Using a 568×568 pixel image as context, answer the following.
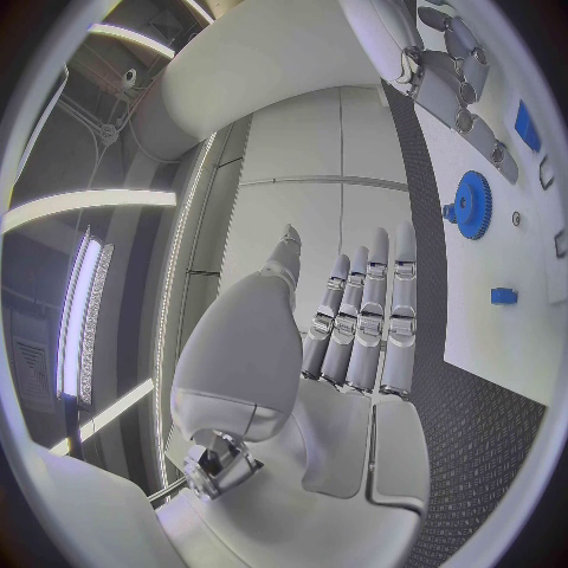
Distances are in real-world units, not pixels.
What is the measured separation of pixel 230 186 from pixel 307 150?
0.901 m

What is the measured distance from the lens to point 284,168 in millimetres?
1042

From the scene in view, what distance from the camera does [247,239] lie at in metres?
1.118

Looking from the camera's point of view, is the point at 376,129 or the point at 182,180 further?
the point at 182,180

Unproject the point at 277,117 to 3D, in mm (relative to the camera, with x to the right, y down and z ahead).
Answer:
(-68, -1153, 1085)

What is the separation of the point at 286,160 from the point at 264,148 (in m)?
0.250

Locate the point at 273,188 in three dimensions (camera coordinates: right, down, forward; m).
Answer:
(-0.082, -0.558, 1.069)

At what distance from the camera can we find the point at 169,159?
4.316 feet

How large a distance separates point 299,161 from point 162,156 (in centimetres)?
153.9

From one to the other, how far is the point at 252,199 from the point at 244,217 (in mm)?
125

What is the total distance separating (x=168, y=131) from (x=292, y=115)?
112.1 centimetres

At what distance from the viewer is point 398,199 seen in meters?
0.782

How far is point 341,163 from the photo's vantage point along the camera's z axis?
89.9 centimetres

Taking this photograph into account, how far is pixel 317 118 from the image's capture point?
0.959 m

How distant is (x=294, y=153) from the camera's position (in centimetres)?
101.9

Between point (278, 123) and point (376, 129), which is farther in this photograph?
point (278, 123)

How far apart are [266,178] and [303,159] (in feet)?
0.956

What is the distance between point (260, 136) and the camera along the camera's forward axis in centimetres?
113.4

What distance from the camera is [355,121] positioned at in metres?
0.859

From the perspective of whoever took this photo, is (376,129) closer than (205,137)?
Yes

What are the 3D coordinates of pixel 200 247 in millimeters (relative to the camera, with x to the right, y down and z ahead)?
(-898, -323, 1543)
